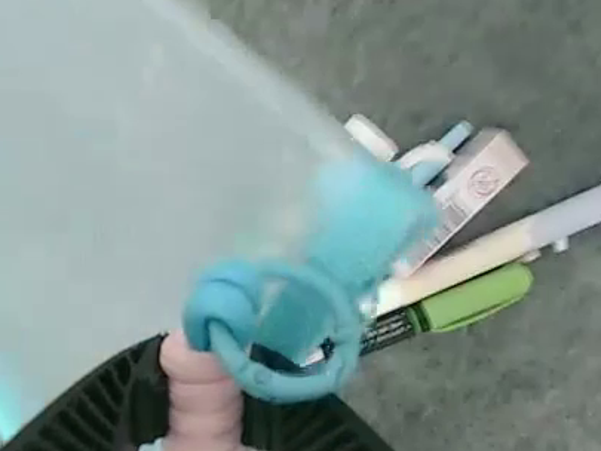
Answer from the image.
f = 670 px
The distance between the lens and the point at [600, 285] is 273 millimeters.
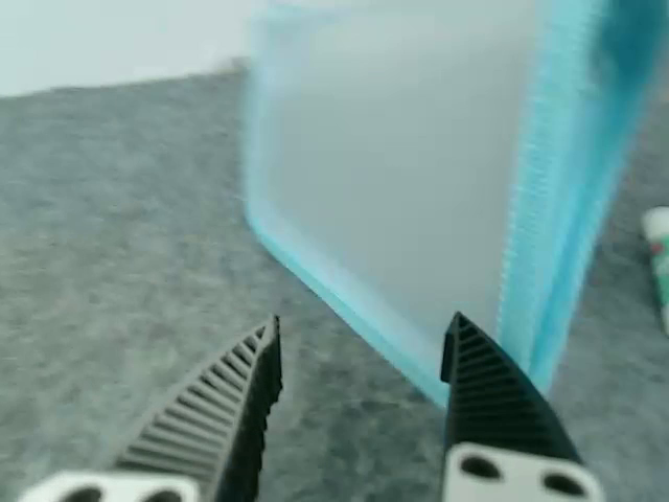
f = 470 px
The distance between the lens and the point at [84, 249] is 275 millimeters.
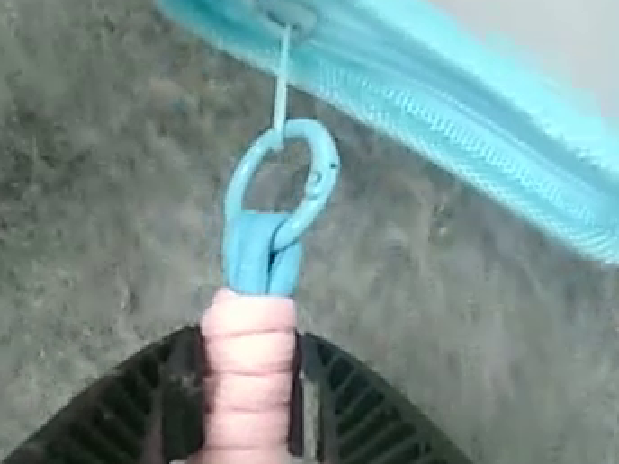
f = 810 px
The distance between the lens and the point at [180, 319] is 226 millimeters.
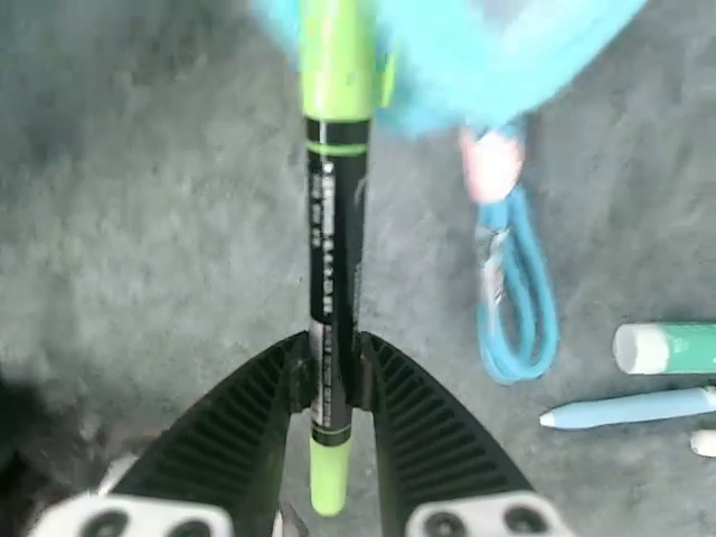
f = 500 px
The distance between the lens and the point at [241, 333] is 211 millimeters.
